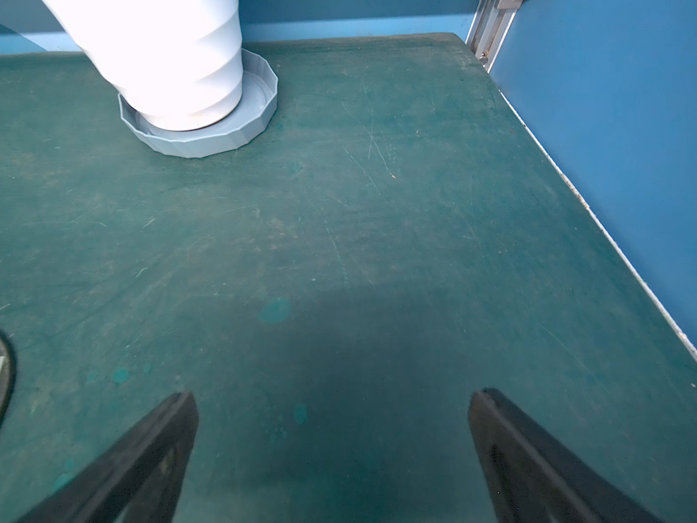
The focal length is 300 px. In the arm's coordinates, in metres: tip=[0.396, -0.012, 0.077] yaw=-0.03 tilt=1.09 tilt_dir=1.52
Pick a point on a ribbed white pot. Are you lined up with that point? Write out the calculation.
Ribbed white pot: pixel (179, 63)
Where the gripper would land if lowered straight down: (330, 445)
Gap right in the picture ≈ -0.105 m
Gap up in the picture ≈ 0.202 m
Picture right, in the arm's axes = (cos(yaw), sin(yaw)) = (cos(-0.03), sin(-0.03)) = (1.000, -0.030)
Picture up, in the arm's axes = (-sin(yaw), cos(yaw)) = (0.030, 1.000)
Move = gap right × picture right + gap up × picture up = -0.105 × (1.000, -0.030) + 0.202 × (0.030, 1.000) = (-0.099, 0.205) m
Goal = tip + move = (0.396, -0.012) + (-0.099, 0.205) = (0.297, 0.193) m
Distance to move = √((-0.099)² + 0.205²) = 0.228 m
Lined up (within 0.02 m)? 0.228 ≥ 0.02, so no
